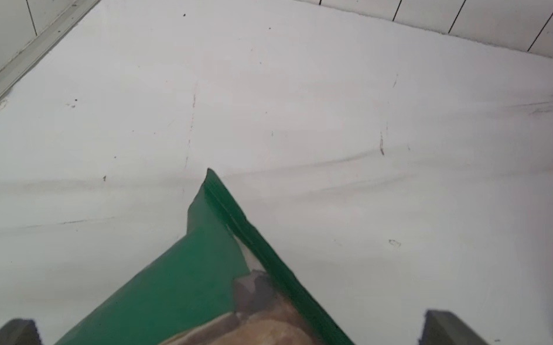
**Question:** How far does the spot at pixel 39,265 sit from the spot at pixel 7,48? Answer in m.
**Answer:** The distance is about 0.232 m.

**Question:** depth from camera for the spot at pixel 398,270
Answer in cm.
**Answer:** Estimated at 24.0 cm.

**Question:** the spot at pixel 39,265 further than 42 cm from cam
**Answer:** No

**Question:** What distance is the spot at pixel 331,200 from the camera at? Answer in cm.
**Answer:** About 25.6 cm from the camera.

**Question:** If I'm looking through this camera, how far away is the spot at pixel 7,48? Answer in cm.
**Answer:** Approximately 31.5 cm.

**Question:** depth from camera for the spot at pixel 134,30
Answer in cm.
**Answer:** I'd estimate 33.3 cm.

